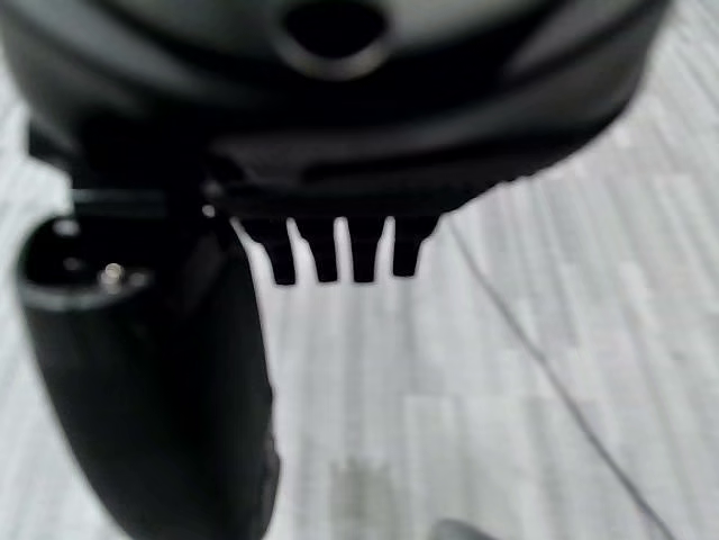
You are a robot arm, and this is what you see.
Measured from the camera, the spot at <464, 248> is 0.787 meters away.
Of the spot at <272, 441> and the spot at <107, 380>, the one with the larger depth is the spot at <272, 441>.
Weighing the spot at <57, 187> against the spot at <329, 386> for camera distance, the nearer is the spot at <329, 386>.
